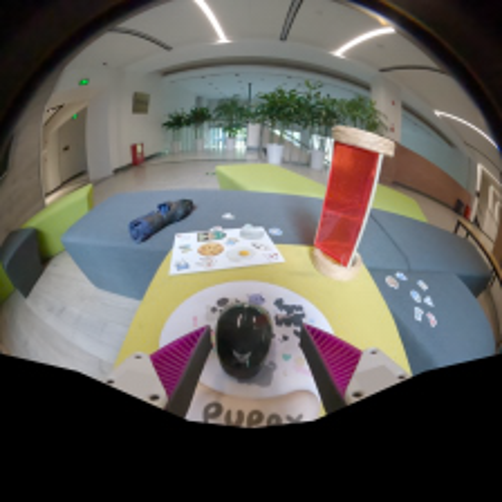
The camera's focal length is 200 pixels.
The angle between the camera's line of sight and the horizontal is 34°.
